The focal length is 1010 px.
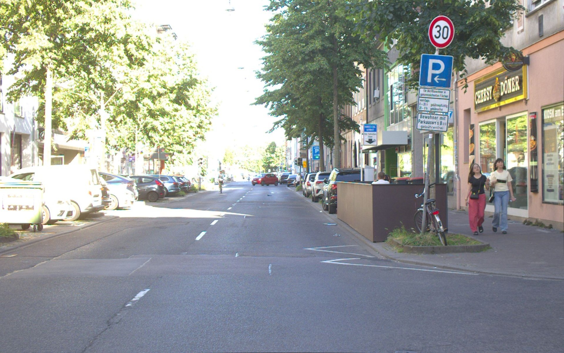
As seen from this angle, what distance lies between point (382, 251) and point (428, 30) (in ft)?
14.9

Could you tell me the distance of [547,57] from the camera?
79.7 feet

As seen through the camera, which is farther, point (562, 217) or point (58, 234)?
point (58, 234)

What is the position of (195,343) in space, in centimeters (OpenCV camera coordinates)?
(-78, 155, 923)

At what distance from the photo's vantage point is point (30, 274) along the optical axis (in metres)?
16.5

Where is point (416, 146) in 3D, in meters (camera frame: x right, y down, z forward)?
(6.11, -1.17, 45.21)

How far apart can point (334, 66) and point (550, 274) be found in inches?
1170

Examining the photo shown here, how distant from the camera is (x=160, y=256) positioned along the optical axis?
1923 cm

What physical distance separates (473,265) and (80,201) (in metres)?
18.2

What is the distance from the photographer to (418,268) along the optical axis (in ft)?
56.2

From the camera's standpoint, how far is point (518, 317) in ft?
35.9

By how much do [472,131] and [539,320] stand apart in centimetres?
2355

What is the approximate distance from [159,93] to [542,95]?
2667cm

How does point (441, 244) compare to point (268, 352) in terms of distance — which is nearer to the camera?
point (268, 352)

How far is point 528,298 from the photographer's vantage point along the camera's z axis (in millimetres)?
12625

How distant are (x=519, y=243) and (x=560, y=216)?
2987 millimetres

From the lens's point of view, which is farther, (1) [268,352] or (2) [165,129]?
(2) [165,129]

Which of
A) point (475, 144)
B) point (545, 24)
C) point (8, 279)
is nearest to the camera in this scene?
point (8, 279)

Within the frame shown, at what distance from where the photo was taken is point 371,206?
2433cm

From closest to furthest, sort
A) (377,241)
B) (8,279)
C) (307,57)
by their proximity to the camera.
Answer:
(8,279)
(377,241)
(307,57)

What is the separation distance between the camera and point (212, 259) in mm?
18655

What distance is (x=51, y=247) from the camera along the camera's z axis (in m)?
22.9

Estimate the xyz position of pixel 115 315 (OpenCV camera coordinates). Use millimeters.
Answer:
(-1814, 1557, 11073)
